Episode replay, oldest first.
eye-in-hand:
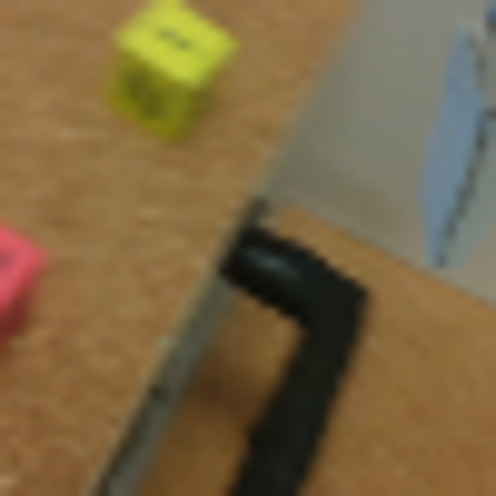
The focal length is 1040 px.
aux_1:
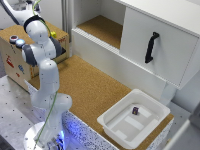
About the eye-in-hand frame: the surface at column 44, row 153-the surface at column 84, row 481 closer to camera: the surface at column 84, row 481
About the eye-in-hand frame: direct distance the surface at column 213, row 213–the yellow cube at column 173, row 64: 0.059 metres
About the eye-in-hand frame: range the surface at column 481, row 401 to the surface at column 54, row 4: 0.387 metres
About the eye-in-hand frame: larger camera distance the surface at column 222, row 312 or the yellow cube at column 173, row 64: the surface at column 222, row 312
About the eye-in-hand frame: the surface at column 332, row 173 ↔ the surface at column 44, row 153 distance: 0.322 metres
